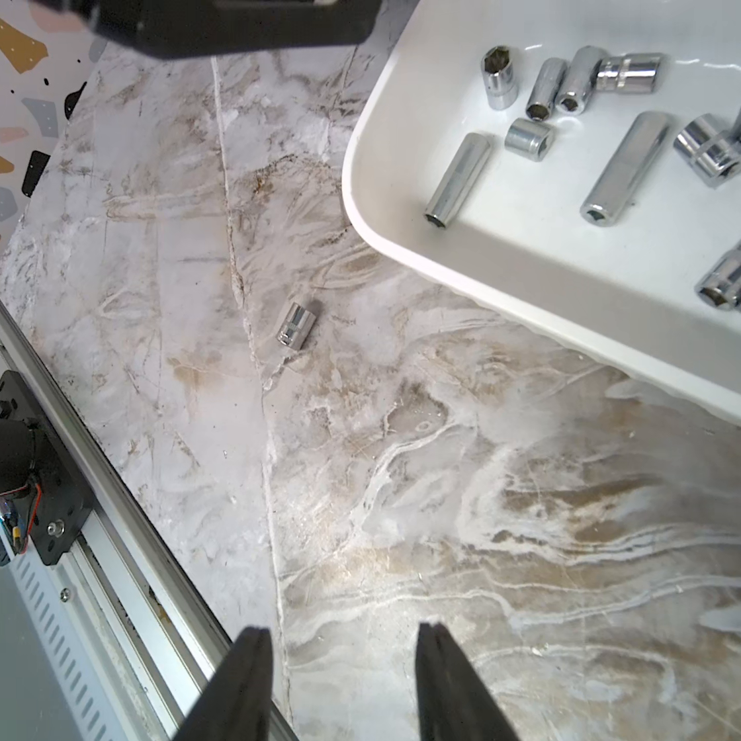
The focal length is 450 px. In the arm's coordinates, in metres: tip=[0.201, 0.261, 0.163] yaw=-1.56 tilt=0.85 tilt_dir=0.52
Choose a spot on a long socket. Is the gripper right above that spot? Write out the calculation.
Long socket: pixel (612, 191)
Going straight down, the gripper lands at: (492, 574)
Gap right in the picture ~ 0.072 m
Gap up in the picture ~ 0.174 m
Picture right, in the arm's axes = (cos(yaw), sin(yaw)) = (cos(-1.56), sin(-1.56)) = (0.011, -1.000)
Picture up, in the arm's axes = (-sin(yaw), cos(yaw)) = (1.000, 0.011)
Move = gap right * picture right + gap up * picture up = 0.072 * (0.011, -1.000) + 0.174 * (1.000, 0.011) = (0.175, -0.070) m
Goal = tip + move = (0.201, 0.261) + (0.175, -0.070) = (0.376, 0.191) m
Distance to move = sqrt(0.175**2 + (-0.070)**2) = 0.188 m
Lined up (within 0.02 m)? 0.188 >= 0.02, so no
